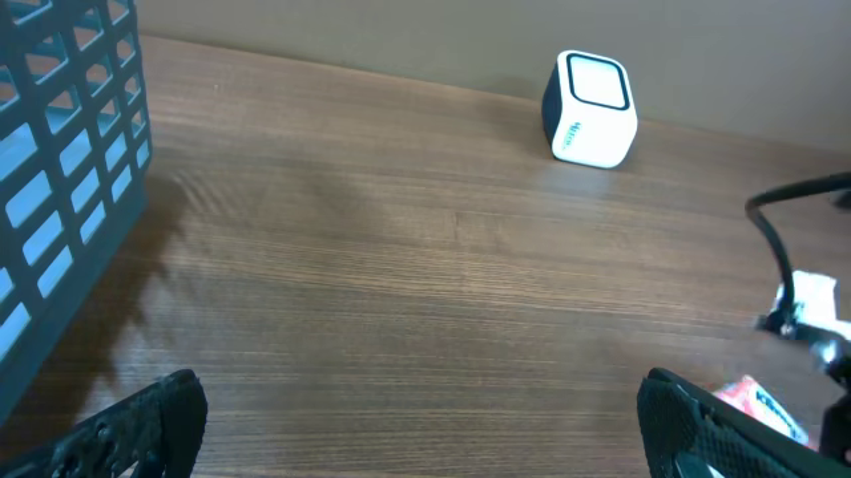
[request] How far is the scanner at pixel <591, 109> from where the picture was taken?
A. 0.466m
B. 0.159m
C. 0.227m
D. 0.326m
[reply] A
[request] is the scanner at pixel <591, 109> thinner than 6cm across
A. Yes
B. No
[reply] B
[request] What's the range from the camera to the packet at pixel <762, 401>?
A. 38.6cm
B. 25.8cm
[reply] B
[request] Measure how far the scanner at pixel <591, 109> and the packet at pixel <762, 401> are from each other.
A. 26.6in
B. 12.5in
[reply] B
